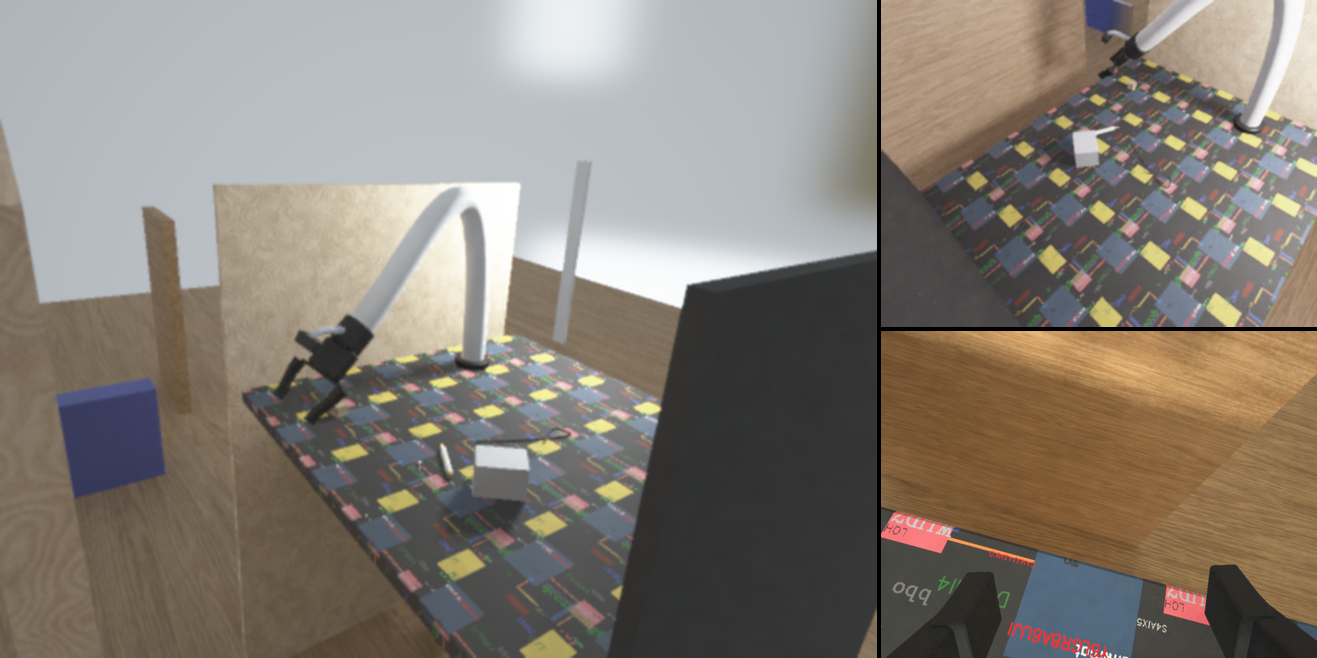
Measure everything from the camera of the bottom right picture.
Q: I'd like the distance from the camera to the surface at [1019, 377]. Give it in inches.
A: 20.7 inches
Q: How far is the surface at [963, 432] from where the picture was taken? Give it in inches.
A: 28.5 inches
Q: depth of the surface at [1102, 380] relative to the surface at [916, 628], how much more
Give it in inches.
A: 13.4 inches
